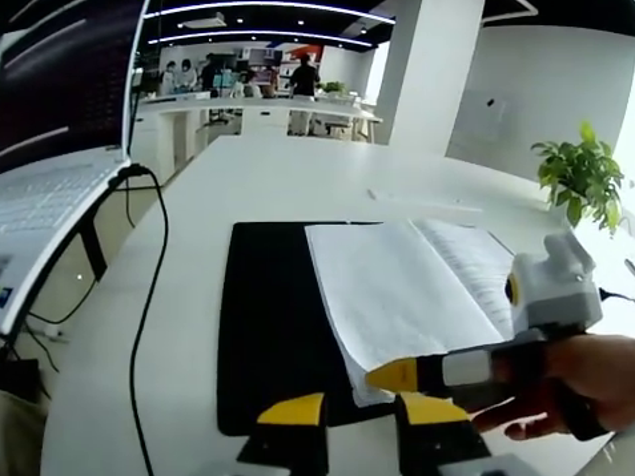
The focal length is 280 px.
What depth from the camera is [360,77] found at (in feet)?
20.903

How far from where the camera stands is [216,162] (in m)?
0.708

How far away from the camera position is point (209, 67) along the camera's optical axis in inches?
183.41

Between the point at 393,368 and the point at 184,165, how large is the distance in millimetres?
3290

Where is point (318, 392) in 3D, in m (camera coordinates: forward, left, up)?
(0.206, 0.002, -0.126)

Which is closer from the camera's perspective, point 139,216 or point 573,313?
point 573,313

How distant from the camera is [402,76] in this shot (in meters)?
2.425

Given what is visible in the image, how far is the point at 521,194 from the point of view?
890 mm

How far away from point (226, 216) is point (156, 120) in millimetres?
2178

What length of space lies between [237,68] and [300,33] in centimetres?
201.7

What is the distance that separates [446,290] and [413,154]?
2.832 feet

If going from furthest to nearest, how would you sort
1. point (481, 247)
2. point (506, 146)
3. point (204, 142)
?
point (204, 142), point (506, 146), point (481, 247)

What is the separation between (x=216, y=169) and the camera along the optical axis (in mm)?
662

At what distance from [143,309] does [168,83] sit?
19.488ft

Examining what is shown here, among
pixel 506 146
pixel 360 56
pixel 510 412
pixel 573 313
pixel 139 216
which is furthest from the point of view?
pixel 360 56

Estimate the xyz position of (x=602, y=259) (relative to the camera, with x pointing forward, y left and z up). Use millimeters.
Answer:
(509, -837, -37)

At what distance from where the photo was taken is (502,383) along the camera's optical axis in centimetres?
13.4

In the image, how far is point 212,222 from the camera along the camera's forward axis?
0.432 metres

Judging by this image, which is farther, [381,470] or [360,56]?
[360,56]

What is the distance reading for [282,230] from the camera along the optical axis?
0.425 m

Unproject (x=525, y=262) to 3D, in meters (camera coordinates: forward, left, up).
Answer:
(0.160, -0.147, -0.014)

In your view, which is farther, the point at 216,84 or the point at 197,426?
the point at 216,84

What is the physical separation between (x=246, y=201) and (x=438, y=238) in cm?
34.3
